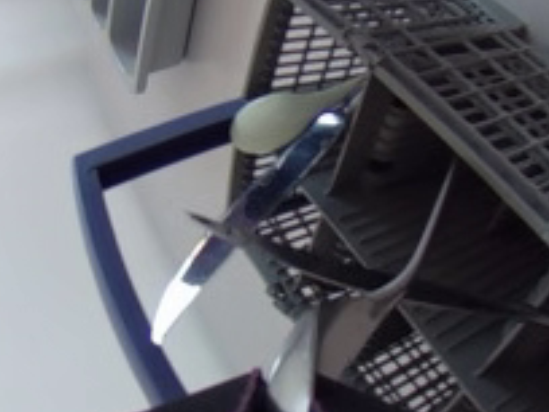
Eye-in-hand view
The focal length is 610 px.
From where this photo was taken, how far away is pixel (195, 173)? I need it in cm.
65.4
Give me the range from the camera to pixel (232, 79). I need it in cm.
53.3
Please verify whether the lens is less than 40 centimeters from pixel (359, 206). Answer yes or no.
Yes.
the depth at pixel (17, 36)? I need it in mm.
994
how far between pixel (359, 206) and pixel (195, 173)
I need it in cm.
41.4
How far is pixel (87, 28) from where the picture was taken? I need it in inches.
34.0
